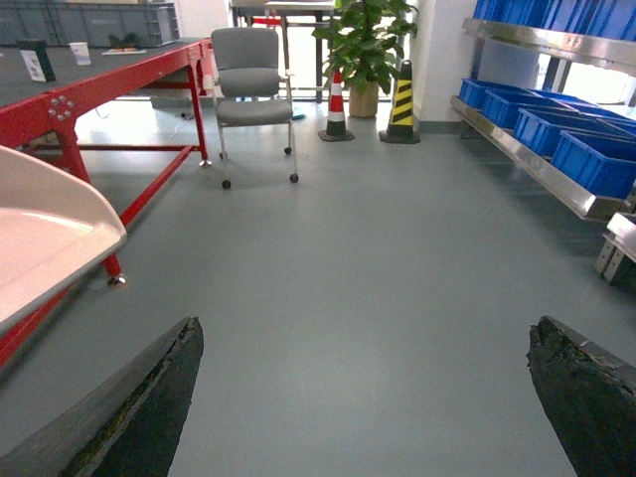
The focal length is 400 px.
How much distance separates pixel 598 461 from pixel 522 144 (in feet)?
8.126

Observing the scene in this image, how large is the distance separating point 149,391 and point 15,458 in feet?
0.067

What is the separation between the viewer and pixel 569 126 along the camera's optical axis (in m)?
2.293

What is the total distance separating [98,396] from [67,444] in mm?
11

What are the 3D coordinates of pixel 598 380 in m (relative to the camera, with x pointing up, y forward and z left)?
(-0.026, 0.076, -0.053)

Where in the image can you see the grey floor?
[378, 279]

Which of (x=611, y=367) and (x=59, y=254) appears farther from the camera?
(x=59, y=254)

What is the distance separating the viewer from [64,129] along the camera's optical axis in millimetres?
1372

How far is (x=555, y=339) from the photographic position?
8.8cm

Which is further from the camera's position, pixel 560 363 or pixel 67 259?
pixel 67 259

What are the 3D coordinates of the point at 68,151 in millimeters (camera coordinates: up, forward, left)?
(333, 1406, 920)

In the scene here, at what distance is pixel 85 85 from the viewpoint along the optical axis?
149.3cm

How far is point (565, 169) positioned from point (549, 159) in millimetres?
171

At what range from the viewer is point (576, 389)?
79 mm

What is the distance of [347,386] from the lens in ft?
4.363

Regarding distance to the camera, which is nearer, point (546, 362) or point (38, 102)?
point (546, 362)

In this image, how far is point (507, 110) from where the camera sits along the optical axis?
248.2 cm

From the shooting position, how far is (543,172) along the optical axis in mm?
2006
